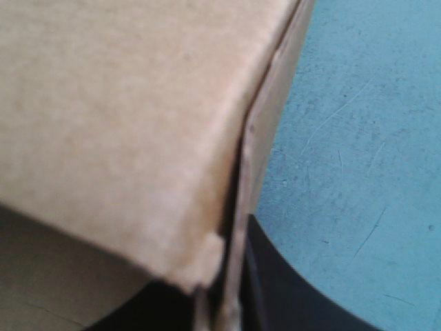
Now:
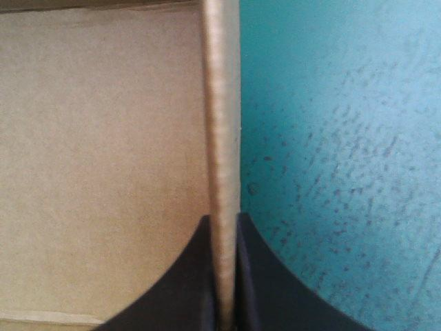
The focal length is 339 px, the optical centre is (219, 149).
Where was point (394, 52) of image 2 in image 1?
out of view
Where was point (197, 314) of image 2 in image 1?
on the gripper
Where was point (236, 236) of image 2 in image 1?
on the gripper
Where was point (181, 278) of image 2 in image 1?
on the gripper
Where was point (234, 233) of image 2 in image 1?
on the gripper
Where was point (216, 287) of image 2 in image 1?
on the gripper
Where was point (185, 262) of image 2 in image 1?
on the gripper
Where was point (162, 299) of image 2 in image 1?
on the gripper
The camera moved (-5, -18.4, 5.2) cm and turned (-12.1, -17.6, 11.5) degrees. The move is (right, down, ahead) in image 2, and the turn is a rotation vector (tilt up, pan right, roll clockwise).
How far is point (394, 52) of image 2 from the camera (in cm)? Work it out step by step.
Match in image 1: out of view, so can't triangulate
Depth by eye ~ 23.1 cm
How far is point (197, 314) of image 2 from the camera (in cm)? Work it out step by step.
Match in image 1: it moves with the camera, so can't triangulate
Depth by eye ~ 6.3 cm
